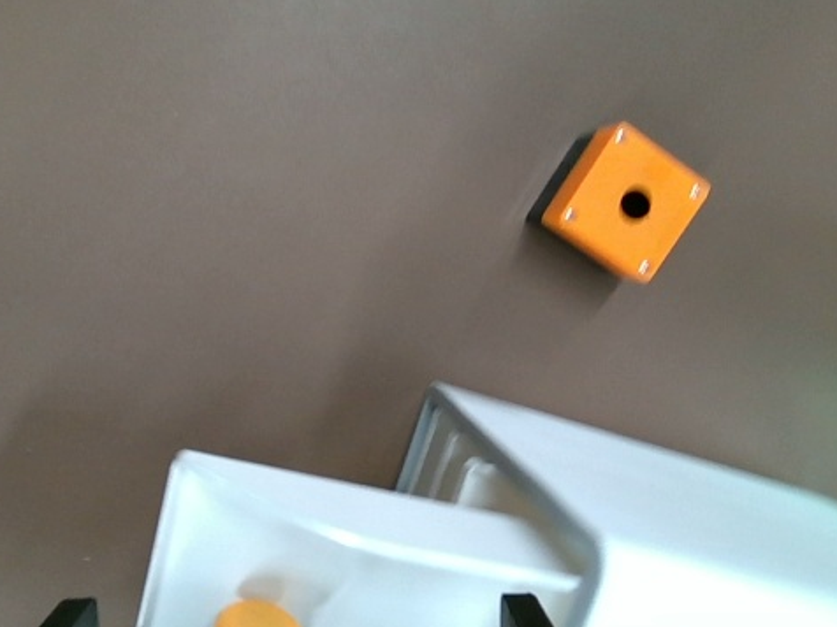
If grasping right here misses the orange cube at [623, 201], was the gripper too far to the right or left in the camera view?
=> left
Is nudging the orange cube at [623, 201] to the left in the camera frame the way to close the gap between it and the gripper?
=> yes
